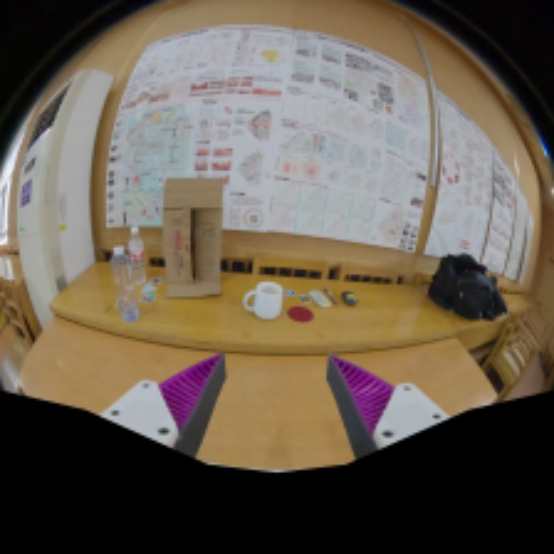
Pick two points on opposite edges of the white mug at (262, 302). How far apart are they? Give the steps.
Real span ≈ 11.0 cm
Opposite edges: (262, 283), (262, 317)
Apparent span = 317 - 283 = 34 px
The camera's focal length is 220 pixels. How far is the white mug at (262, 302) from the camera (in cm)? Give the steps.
Distance from the camera = focal length × real span / apparent span = 220 × 11.0 / 34 = 71.2 cm
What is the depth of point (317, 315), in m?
0.74
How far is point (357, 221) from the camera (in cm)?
95.1
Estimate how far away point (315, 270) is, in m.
1.05
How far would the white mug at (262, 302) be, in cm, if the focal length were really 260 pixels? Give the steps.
Distance from the camera = focal length × real span / apparent span = 260 × 11.0 / 34 = 84.1 cm
